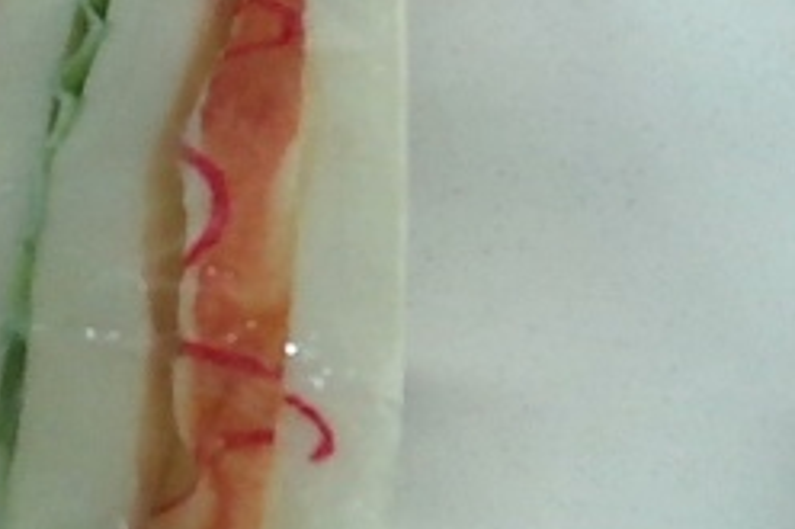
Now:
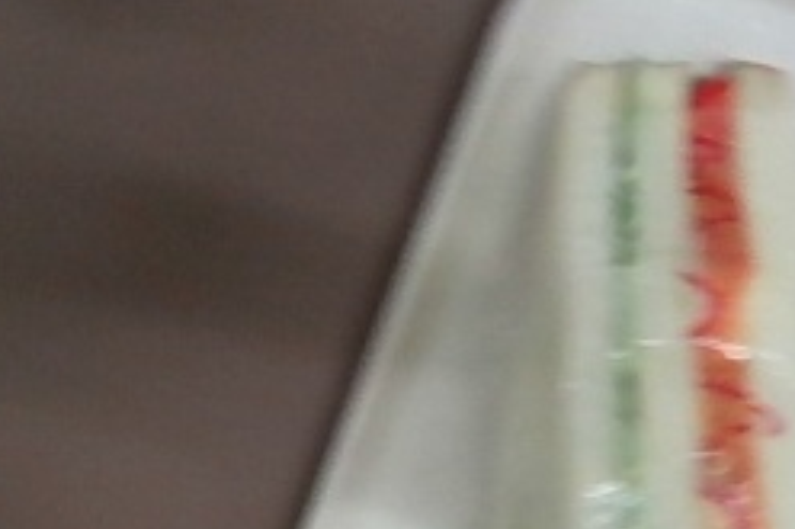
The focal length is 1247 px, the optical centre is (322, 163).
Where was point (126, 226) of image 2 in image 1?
out of view
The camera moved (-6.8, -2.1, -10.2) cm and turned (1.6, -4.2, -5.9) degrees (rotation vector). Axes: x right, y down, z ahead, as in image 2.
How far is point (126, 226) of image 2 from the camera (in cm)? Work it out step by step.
In image 1: out of view, so can't triangulate
Depth by eye ≈ 31.9 cm
